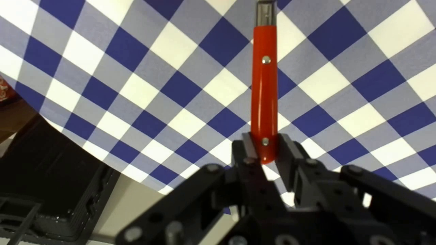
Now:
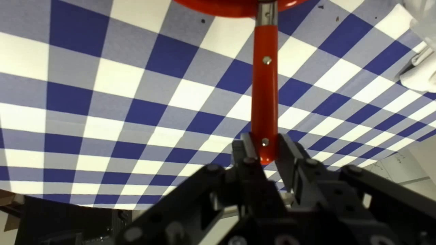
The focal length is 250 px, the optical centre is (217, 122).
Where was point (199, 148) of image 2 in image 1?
[204, 87]
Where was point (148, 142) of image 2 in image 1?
[153, 47]
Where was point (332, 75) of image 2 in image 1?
[394, 25]
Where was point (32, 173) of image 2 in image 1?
[17, 40]
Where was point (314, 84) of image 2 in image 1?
[369, 33]
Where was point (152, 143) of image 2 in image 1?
[156, 52]
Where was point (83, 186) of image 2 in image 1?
[62, 92]
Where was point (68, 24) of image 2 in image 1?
out of view
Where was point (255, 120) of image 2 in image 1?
moved
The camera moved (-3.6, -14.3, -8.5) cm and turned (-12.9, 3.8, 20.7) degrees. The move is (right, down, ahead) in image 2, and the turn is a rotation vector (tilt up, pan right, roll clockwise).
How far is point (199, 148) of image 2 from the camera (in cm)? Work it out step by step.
Match in image 1: (204, 87)
Lens distortion: small
Without the rotation = (204, 87) rotated by (12.9, -3.8, -20.7) degrees = (164, 38)
Parallax in y = 38 - 148 = -110 px
Pixels from centre = 38 - 122 = -84 px
Depth = (focal length * move down - pixels from centre * move ahead) / parallax = (250 * (-14.3) - (-84) * (-8.5)) / (-110) = (-3575 - 714) / (-110) = -4289 / (-110) = 39.0 cm
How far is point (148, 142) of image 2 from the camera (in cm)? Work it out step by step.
Match in image 1: (153, 47)
Lens distortion: small
Without the rotation = (153, 47) rotated by (12.9, -3.8, -20.7) degrees = (93, 14)
Parallax in y = 14 - 142 = -128 px
Pixels from centre = 14 - 122 = -108 px
Depth = (focal length * move down - pixels from centre * move ahead) / parallax = (250 * (-14.3) - (-108) * (-8.5)) / (-128) = (-3575 - 918) / (-128) = -4493 / (-128) = 35.1 cm
